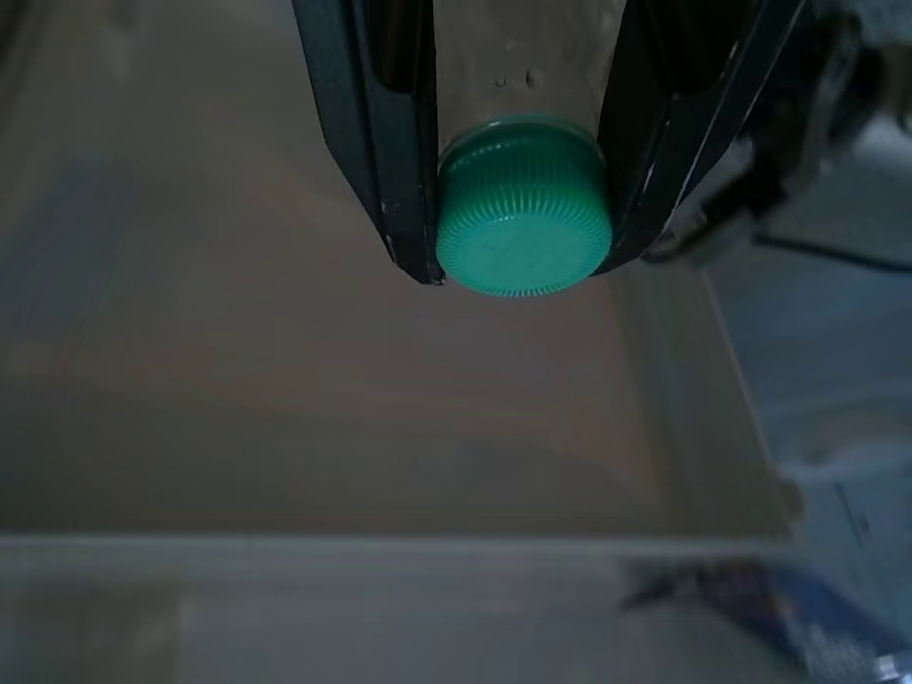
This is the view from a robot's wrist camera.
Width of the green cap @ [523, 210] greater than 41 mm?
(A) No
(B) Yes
A
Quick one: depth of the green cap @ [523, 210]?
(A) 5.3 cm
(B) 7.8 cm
B
